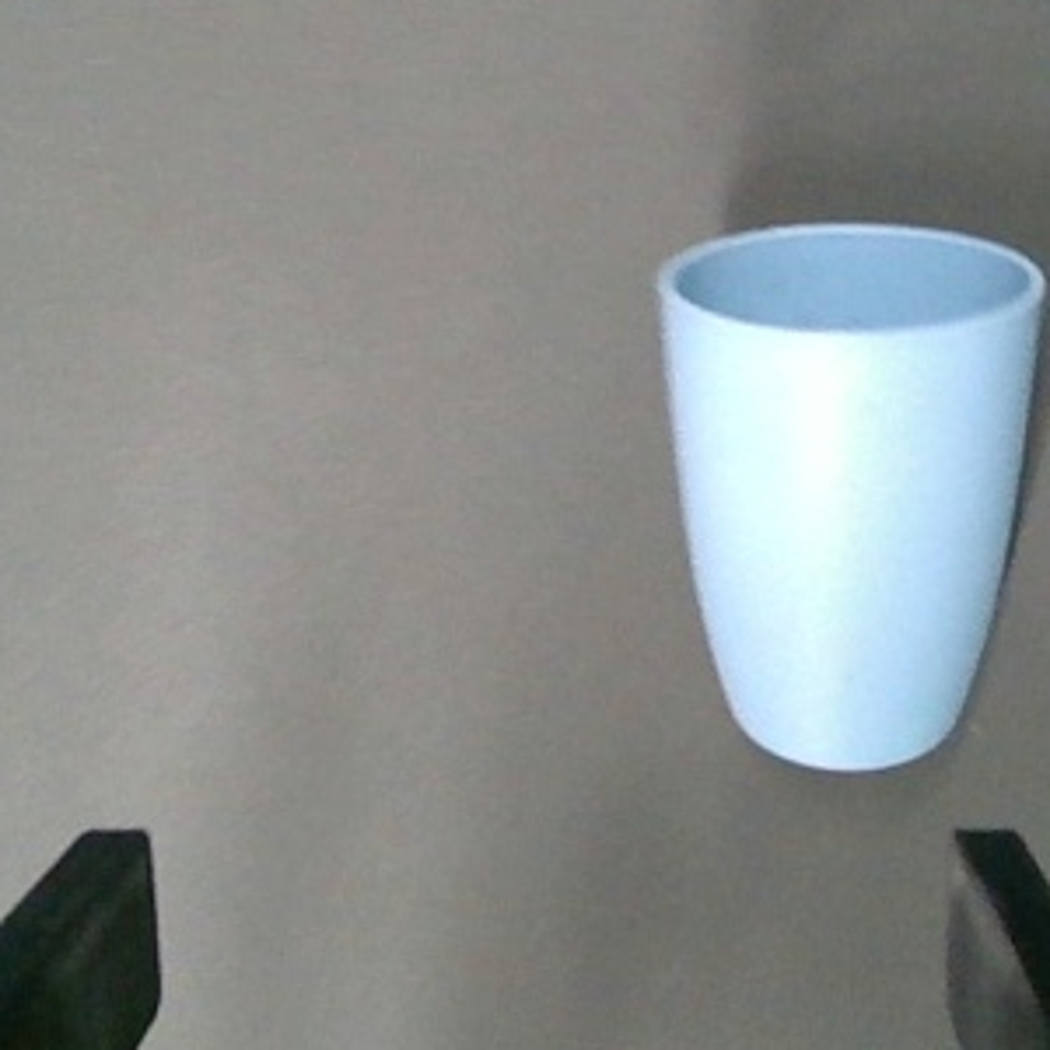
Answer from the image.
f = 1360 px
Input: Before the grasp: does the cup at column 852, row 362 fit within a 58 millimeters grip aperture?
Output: Nope.
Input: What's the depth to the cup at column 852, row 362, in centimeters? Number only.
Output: 26.2
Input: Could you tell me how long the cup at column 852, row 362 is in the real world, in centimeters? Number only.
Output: 13.0
